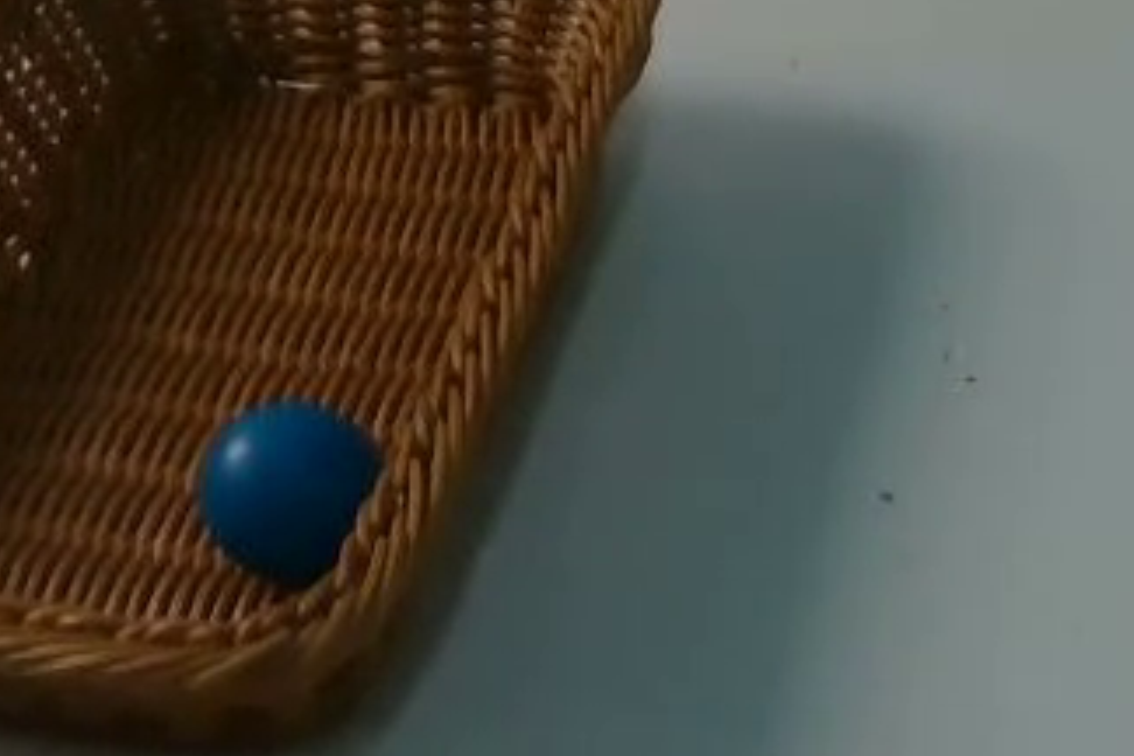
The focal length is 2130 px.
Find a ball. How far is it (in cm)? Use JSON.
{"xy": [288, 488], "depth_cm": 48.7}
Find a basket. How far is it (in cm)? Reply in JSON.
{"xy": [152, 278], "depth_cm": 59.5}
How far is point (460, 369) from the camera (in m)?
0.482
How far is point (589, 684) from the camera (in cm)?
48.8
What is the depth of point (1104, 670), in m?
0.484
